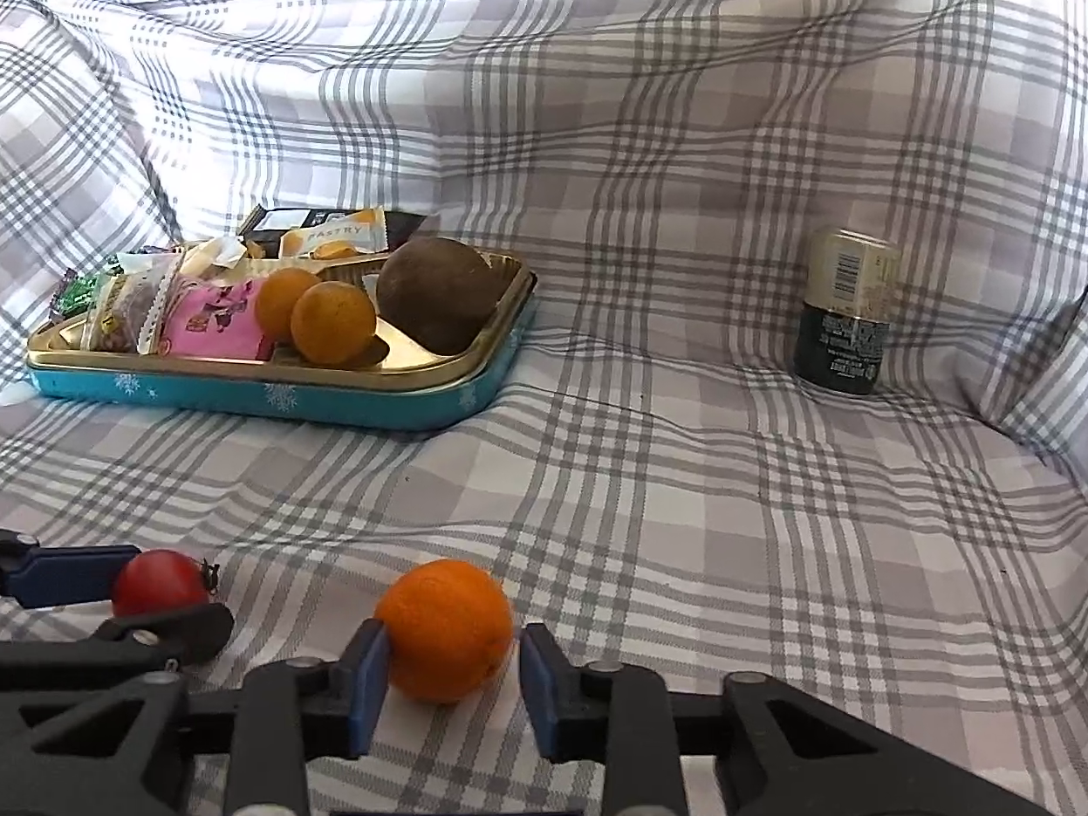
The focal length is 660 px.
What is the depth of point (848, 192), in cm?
31.8
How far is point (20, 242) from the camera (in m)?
0.388
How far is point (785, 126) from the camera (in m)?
0.319
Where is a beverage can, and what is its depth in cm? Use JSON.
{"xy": [845, 311], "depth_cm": 32.2}
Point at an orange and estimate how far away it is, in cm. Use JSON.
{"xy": [448, 641], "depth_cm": 13.6}
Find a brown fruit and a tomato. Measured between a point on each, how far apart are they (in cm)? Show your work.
Brown fruit: at (440, 290), depth ≈ 30.9 cm
Tomato: at (154, 580), depth ≈ 18.7 cm
Gap in the image plane ≈ 15.0 cm
Depth gap = 30.9 − 18.7 = 12.2 cm
Distance = √(gap in the image plane² + depth gap²) = √(15.0² + 12.2²) = 19.3 cm
